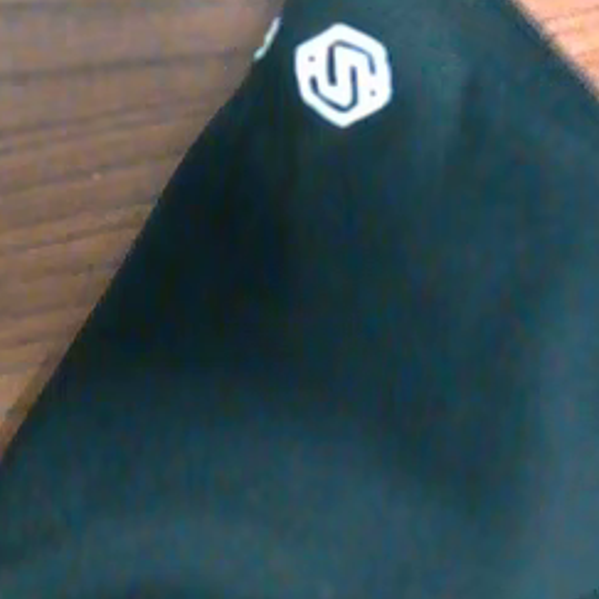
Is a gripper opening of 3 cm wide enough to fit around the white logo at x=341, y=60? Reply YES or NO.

YES.

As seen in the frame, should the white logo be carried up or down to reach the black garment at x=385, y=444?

Down.

